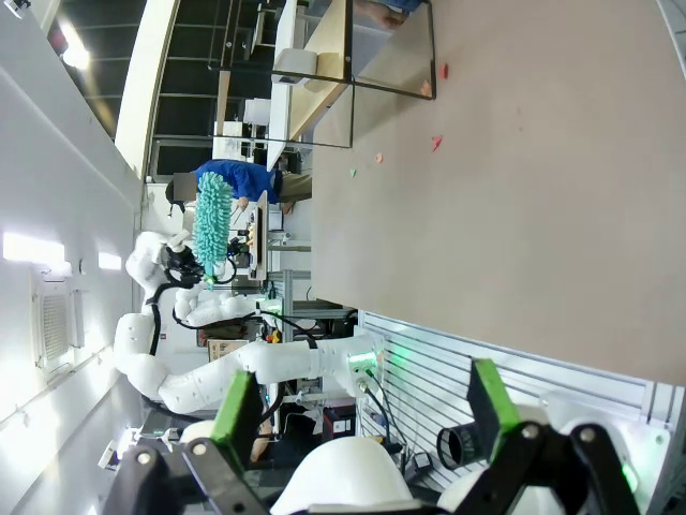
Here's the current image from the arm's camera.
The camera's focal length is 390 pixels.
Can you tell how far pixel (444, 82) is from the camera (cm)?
Approximately 55.8 centimeters.
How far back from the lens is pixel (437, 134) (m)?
Approximately 0.585 meters.
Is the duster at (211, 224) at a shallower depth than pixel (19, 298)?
Yes.
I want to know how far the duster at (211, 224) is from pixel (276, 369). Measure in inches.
Approximately 16.6 inches.
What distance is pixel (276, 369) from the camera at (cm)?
Approximately 100.5 centimeters.
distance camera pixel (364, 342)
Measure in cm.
Approximately 114.0 centimeters.
